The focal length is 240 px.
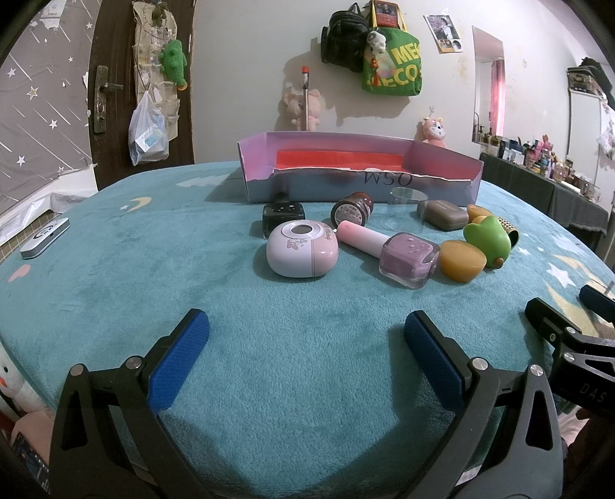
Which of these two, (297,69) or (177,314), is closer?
(177,314)

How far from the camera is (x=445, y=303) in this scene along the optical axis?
0.12 meters

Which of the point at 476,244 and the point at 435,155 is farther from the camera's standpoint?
the point at 435,155

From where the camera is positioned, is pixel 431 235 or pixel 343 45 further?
pixel 343 45

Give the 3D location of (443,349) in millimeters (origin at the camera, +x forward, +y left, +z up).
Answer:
(71, -51, -39)

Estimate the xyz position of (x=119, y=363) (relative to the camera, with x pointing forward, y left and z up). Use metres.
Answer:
(0.079, 0.092, -0.059)

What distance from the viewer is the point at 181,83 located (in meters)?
0.84

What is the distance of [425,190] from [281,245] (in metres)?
0.21

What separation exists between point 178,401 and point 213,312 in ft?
0.18

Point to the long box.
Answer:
(357,188)

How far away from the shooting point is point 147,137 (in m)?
0.69

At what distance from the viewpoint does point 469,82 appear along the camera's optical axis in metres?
0.95

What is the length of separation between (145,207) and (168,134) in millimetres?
964

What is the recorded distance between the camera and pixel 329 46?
34.45 inches

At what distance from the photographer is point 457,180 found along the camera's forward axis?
0.810ft

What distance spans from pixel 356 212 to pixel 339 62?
3.812 ft

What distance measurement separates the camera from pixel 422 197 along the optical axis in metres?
0.20

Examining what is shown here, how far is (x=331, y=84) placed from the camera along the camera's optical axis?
1070 mm
